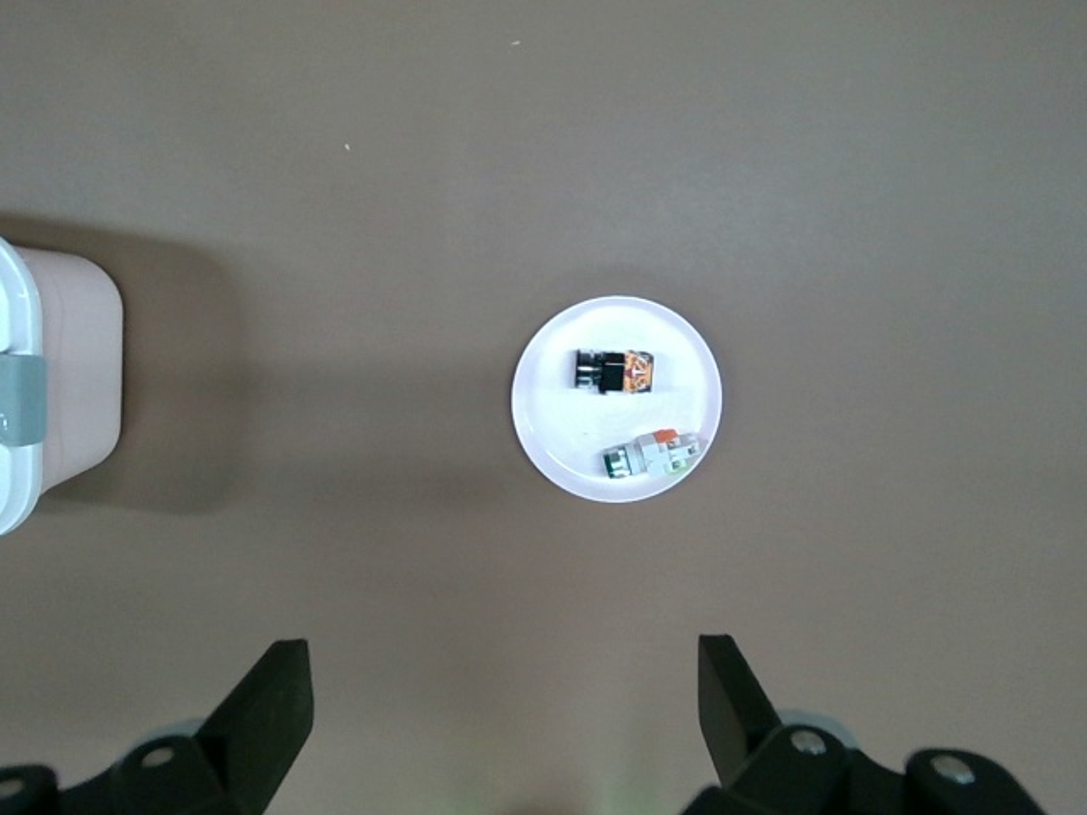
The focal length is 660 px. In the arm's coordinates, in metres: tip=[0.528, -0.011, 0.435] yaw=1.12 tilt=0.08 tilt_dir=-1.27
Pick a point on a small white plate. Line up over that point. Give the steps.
Small white plate: pixel (571, 440)
Going straight down, the gripper lands at: (560, 392)
Offset right in the picture ≈ 0.010 m
Offset up in the picture ≈ -0.044 m
Picture right, in the arm's axes = (cos(yaw), sin(yaw)) = (cos(1.12), sin(1.12)) = (0.436, 0.900)
Picture up, in the arm's axes = (-sin(yaw), cos(yaw)) = (-0.900, 0.436)
Move = offset right × picture right + offset up × picture up = 0.010 × (0.436, 0.900) + (-0.044) × (-0.900, 0.436) = (0.044, -0.010) m
Target = tip + move = (0.528, -0.011) + (0.044, -0.010) = (0.572, -0.021) m
Length of the move = √(0.044² + (-0.010)²) = 0.045 m
Lined up before the move (within 0.02 m)? 0.045 ≥ 0.02, so no
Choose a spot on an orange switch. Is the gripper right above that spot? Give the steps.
Orange switch: pixel (615, 370)
Going straight down, the gripper lands at: (560, 392)
Offset right in the picture ≈ 0.048 m
Offset up in the picture ≈ 0.022 m
Picture right, in the arm's axes = (cos(yaw), sin(yaw)) = (cos(1.12), sin(1.12)) = (0.436, 0.900)
Picture up, in the arm's axes = (-sin(yaw), cos(yaw)) = (-0.900, 0.436)
Move = offset right × picture right + offset up × picture up = 0.048 × (0.436, 0.900) + 0.022 × (-0.900, 0.436) = (0.001, 0.053) m
Target = tip + move = (0.528, -0.011) + (0.001, 0.053) = (0.529, 0.042) m
Length of the move = √(0.001² + 0.053²) = 0.053 m
Lined up (within 0.02 m)? 0.053 ≥ 0.02, so no
